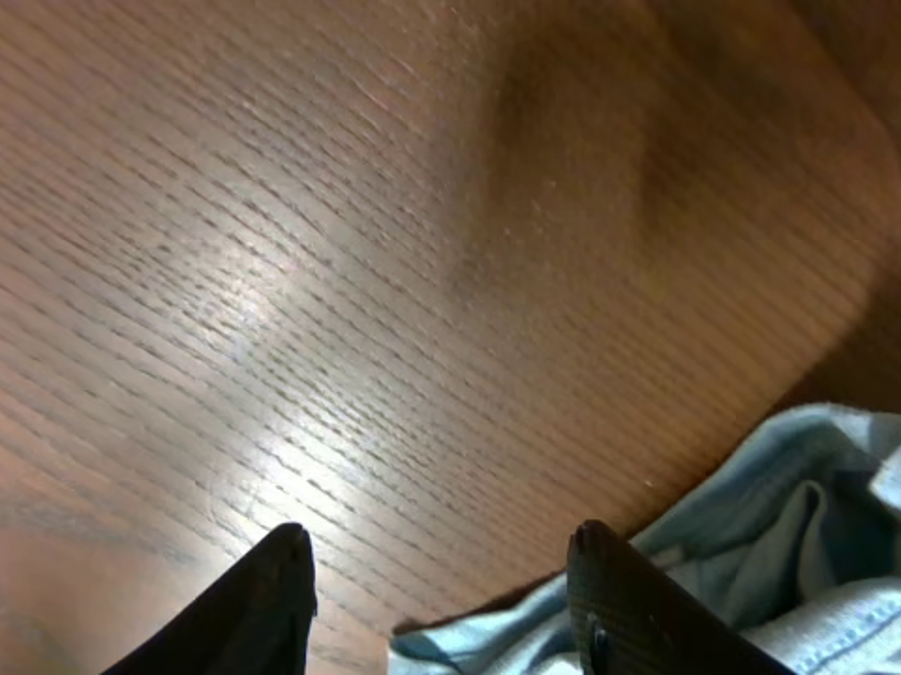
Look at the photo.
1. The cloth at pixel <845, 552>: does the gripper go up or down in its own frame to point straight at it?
down
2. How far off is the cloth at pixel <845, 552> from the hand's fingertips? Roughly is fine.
0.12m
